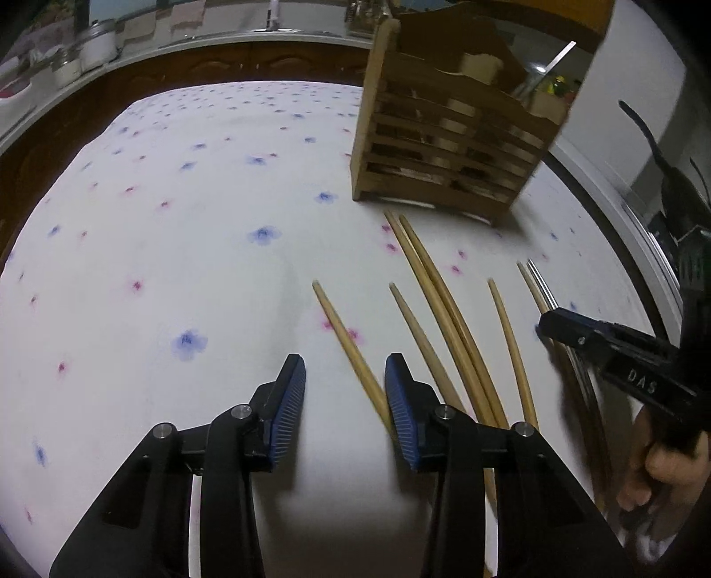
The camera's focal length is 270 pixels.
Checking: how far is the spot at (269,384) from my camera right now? 9.6 centimetres
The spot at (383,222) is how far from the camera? 19.3 centimetres
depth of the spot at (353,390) 12.4 centimetres
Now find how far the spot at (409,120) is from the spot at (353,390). 16.2 centimetres
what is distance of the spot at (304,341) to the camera 13.3 centimetres
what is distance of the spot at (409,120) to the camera 14.7 centimetres
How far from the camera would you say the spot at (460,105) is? 13.3 centimetres
